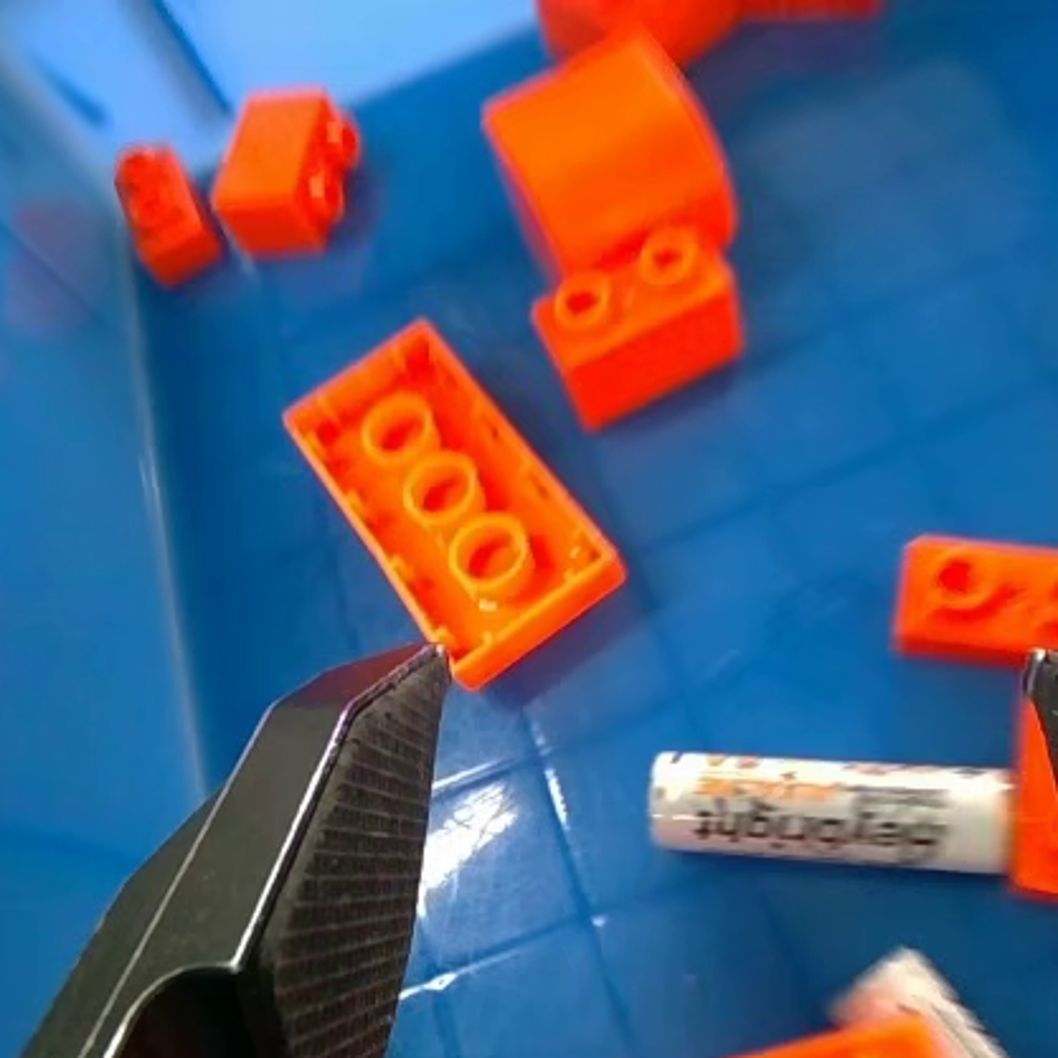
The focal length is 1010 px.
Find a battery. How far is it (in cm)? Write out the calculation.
Pixel: (932, 818)
Edge pixels: (649, 802), (1009, 822)
Apparent span = √((1009 - 649)² + (822 - 802)²) = 361 px
Physical span ≈ 5.0 cm
Depth = focal length × physical span / apparent span = 1010 × 5.0 / 361 = 14.0 cm
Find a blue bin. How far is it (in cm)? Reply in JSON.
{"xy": [998, 298], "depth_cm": 18.5}
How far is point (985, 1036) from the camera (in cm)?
12.6
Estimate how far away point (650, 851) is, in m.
0.157
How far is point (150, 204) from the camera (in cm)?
23.7
